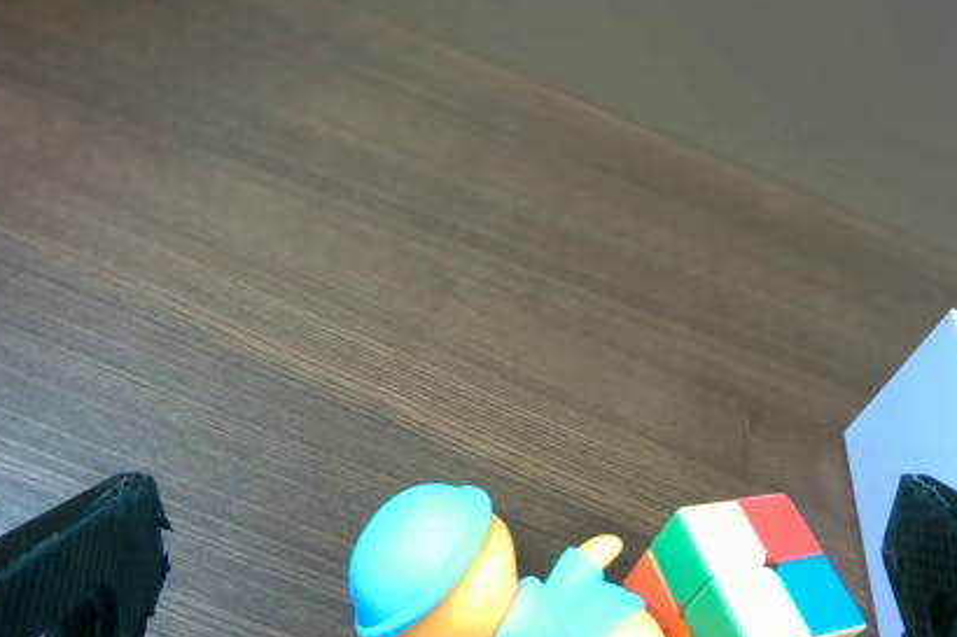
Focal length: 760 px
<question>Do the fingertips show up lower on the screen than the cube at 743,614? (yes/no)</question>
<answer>no</answer>
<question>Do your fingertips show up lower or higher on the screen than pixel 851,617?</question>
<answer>higher</answer>
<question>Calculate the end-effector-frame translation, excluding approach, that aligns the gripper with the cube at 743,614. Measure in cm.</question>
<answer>right 6.7 cm; down 13.2 cm</answer>
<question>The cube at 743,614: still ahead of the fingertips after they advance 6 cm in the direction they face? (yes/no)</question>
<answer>yes</answer>
